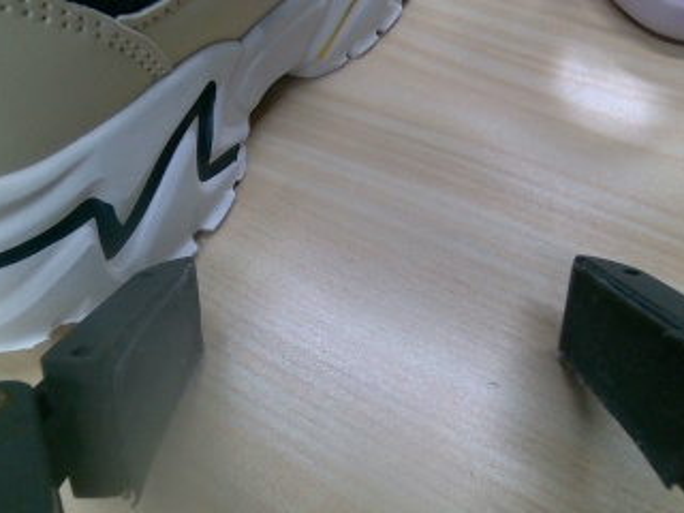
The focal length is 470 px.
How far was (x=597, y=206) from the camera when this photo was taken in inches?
4.77

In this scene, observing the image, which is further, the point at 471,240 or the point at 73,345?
the point at 471,240

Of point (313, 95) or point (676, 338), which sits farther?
point (313, 95)

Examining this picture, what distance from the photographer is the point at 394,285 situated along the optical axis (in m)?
0.111

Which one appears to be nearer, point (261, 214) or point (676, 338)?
point (676, 338)

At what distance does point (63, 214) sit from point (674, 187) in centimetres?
14.5

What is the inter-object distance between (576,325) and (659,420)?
2.2cm

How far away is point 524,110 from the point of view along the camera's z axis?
0.449ft

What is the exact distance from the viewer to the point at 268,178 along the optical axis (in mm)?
124

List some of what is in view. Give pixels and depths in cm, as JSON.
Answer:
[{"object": "sneaker sole", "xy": [60, 227], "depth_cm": 8.3}]

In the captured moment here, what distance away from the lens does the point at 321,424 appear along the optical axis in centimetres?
9.8

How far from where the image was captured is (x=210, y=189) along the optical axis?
4.43 inches

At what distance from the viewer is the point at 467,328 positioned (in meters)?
0.107

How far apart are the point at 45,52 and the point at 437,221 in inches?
3.47

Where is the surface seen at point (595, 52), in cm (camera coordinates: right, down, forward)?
(8.1, -6.5, 14.8)

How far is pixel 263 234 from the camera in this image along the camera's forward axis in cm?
11.9

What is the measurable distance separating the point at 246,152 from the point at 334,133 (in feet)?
0.083

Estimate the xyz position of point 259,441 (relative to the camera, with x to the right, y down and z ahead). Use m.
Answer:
(-0.017, 0.039, 0.097)
